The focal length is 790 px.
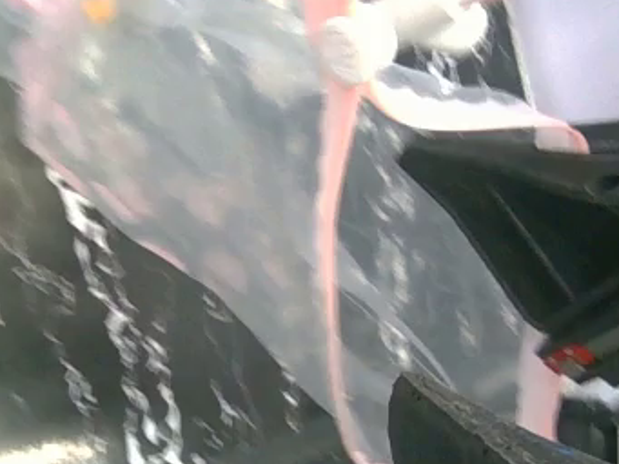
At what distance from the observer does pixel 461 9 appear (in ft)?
1.516

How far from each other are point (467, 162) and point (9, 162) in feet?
0.932

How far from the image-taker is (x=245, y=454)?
0.531m

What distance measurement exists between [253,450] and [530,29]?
1.877 feet

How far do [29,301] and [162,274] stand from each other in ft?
0.315

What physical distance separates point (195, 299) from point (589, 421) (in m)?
0.281

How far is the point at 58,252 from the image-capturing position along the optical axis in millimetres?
456

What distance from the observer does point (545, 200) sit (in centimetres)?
26.2

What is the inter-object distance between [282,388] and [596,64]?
50.2cm

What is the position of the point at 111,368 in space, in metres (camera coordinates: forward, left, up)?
(0.468, 0.122, -0.084)

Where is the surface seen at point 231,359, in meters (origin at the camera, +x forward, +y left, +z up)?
(0.534, 0.054, -0.088)

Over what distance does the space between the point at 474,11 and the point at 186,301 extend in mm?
246

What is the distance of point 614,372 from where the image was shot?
10.13 inches

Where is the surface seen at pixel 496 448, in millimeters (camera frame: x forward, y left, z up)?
(106, -24, -28)

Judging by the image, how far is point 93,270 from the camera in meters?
0.472

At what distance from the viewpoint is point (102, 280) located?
0.475 metres

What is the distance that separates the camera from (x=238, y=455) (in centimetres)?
52.7

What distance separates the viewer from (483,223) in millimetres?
284
